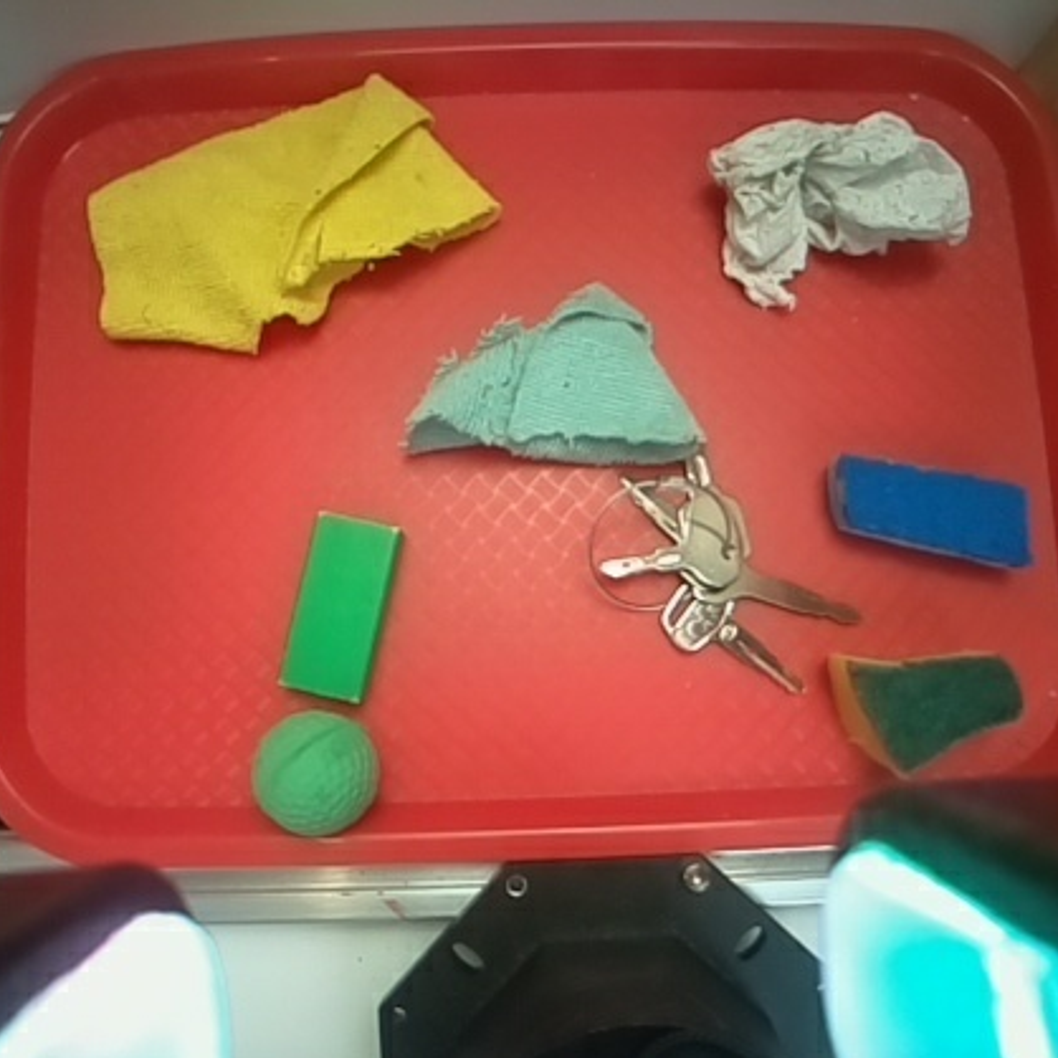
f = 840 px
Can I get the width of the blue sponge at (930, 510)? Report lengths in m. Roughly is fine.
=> approx. 0.03 m
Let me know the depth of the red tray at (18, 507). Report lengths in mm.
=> approx. 293 mm
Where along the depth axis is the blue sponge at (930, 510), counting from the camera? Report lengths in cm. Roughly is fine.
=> approx. 28 cm
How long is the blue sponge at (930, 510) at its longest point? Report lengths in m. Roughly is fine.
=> approx. 0.07 m
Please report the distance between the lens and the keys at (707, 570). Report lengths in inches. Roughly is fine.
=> approx. 12 in
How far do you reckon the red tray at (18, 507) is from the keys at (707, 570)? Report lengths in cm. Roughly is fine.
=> approx. 25 cm
